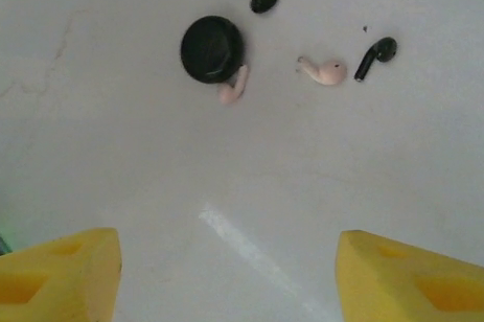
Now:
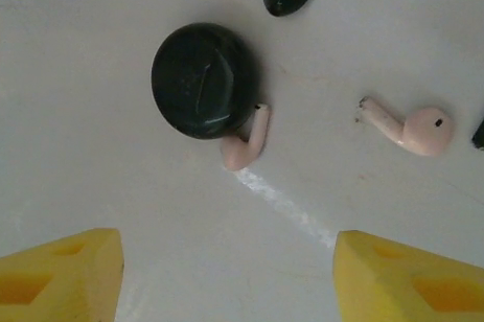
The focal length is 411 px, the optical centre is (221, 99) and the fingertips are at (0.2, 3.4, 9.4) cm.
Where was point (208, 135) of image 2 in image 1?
[211, 80]
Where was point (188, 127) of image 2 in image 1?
[200, 75]
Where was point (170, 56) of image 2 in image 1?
[194, 33]
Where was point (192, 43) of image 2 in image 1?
[207, 26]
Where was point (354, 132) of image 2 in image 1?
[294, 77]
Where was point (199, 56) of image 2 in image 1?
[210, 34]
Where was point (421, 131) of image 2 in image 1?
[328, 71]
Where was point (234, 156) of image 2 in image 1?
[225, 96]
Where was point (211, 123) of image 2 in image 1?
[213, 73]
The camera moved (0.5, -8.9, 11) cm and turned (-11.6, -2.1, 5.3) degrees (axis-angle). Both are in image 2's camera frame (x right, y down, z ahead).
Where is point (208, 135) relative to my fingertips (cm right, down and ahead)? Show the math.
In image 1: (211, 80)
Lens distortion: small
With the camera's turn undone = (211, 80) rotated by (11.6, 2.1, -5.3) degrees = (220, -5)
Parallax in y = -5 - 135 = -140 px
Pixels from centre = -5 - 99 = -104 px
Depth = (focal length · move down - pixels from centre · move ahead) / parallax = (411 · (-8.9) - (-104) · 11) / (-140) = (-3657.9 - (-1144)) / (-140) = -2513.9 / (-140) = 18.0 cm
Right of the camera = (x - centre x) · depth / focal length = (208 - 221) · 18.0 / 411 = -0.6 cm
Down from the camera = (y - centre y) · depth / focal length = (135 - 99) · 18.0 / 411 = 1.6 cm
From the fingertips = (right, down, depth) - fingertips = (-0.6, 1.6, 18.0) - (0.2, 3.4, 9.4) = (-0.8, -1.8, 8.6) cm
Would the fingertips close on that exact spot? no
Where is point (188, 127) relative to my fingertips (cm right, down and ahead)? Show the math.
In image 1: (200, 75)
Lens distortion: small
With the camera's turn undone = (200, 75) rotated by (11.6, 2.1, -5.3) degrees = (209, -9)
Parallax in y = -9 - 127 = -136 px
Pixels from centre = -9 - 99 = -108 px
Depth = (focal length · move down - pixels from centre · move ahead) / parallax = (411 · (-8.9) - (-108) · 11) / (-136) = (-3657.9 - (-1188)) / (-136) = -2469.9 / (-136) = 18.2 cm
Right of the camera = (x - centre x) · depth / focal length = (188 - 221) · 18.2 / 411 = -1.5 cm
Down from the camera = (y - centre y) · depth / focal length = (127 - 99) · 18.2 / 411 = 1.2 cm
From the fingertips = (right, down, depth) - fingertips = (-1.5, 1.2, 18.2) - (0.2, 3.4, 9.4) = (-1.7, -2.2, 8.8) cm
Would the fingertips close on that exact spot? no
